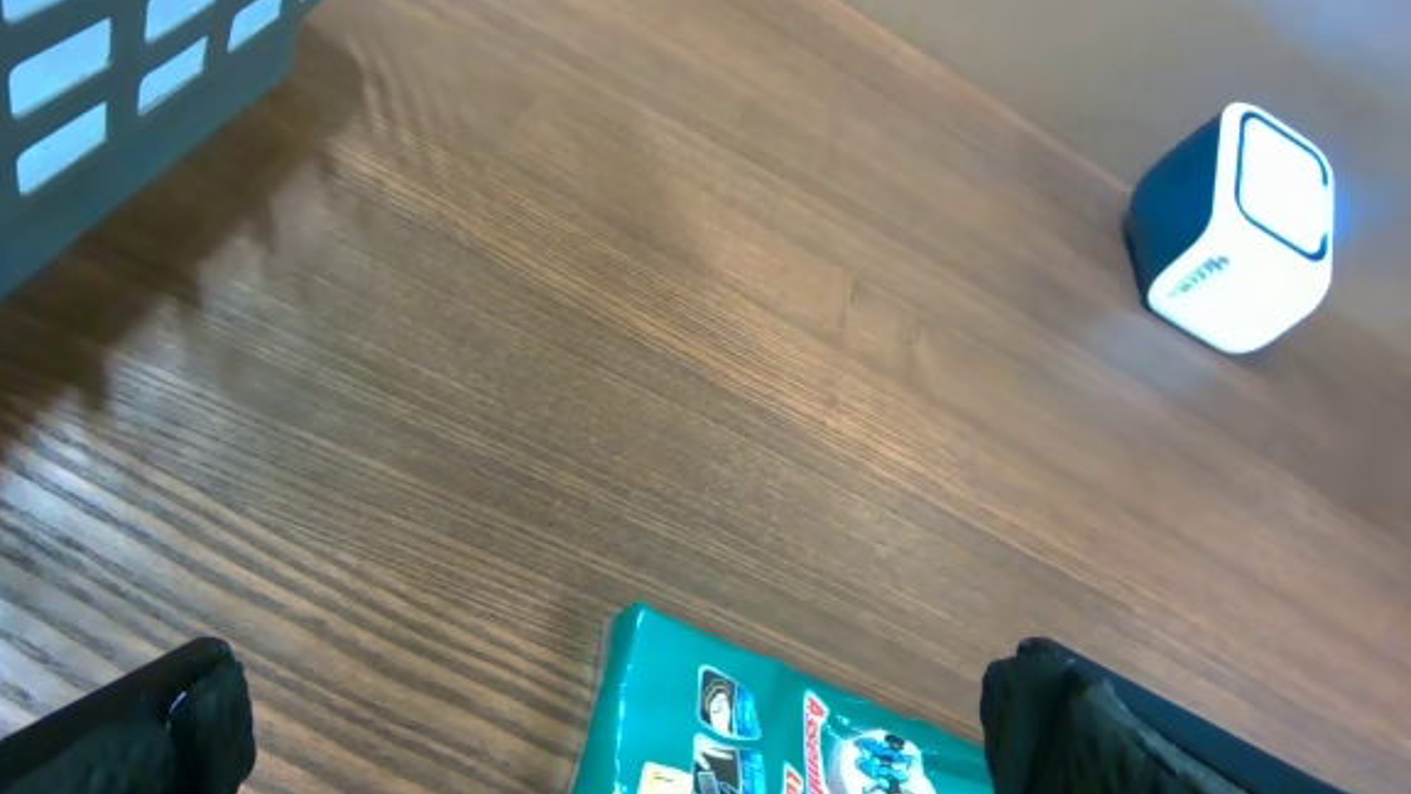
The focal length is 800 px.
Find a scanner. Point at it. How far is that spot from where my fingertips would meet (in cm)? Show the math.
Where the fingertips would meet: at (621, 681), depth ~ 9.5 cm
Scanner: at (1238, 231), depth ~ 43.7 cm
Forward = object depth - fingertip depth = 43.7 - 9.5 = 34.2 cm
Right of the fingertips ~ 33.9 cm
Down from the fingertips ~ -12.7 cm
Straight-line distance = sqrt(forward**2 + right**2 + down**2) = sqrt(34.2**2 + 33.9**2 + (-12.7)**2) = 49.8 cm
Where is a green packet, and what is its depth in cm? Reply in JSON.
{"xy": [799, 753], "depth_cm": 20.3}
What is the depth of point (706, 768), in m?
0.189
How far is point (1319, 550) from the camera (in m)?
0.407
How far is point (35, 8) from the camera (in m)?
0.140
